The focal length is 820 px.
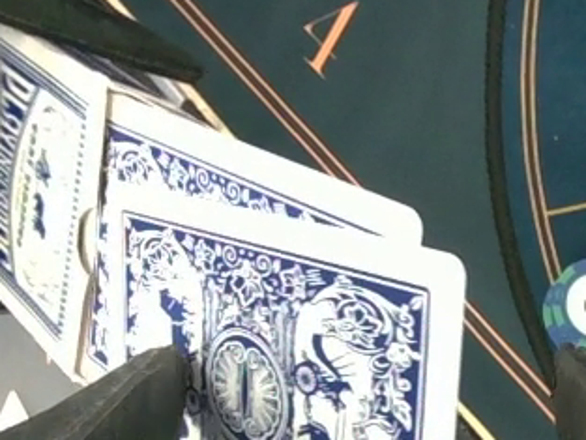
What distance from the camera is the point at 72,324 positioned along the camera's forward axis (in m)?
0.176

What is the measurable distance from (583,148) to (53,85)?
0.238m

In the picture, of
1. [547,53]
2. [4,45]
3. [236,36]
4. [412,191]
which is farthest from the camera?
[236,36]

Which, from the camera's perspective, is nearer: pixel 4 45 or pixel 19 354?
pixel 4 45

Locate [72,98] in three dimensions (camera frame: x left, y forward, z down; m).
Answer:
(0.044, 0.170, -0.024)

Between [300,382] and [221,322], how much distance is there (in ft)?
0.064

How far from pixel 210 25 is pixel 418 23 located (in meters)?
0.154

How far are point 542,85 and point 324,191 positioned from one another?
0.845 feet

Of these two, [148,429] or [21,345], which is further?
[21,345]

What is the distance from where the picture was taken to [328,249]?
122 millimetres

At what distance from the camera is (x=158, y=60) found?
20.7 centimetres

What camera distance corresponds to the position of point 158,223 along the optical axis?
15.2cm

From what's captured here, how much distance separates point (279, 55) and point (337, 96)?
1.96 inches

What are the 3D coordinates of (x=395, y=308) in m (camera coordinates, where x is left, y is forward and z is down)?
(-0.015, 0.114, 0.013)

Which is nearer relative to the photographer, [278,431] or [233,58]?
[278,431]

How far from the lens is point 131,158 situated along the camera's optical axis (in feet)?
0.513

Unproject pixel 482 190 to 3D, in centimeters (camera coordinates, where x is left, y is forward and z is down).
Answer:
(-8.9, 37.6, -1.4)

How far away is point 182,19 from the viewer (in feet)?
1.709

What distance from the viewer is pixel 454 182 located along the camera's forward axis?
38.8 centimetres

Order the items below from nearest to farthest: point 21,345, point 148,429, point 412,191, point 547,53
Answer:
point 148,429 < point 547,53 < point 412,191 < point 21,345

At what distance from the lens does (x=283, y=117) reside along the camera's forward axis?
46.5 cm

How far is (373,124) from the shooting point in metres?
0.422
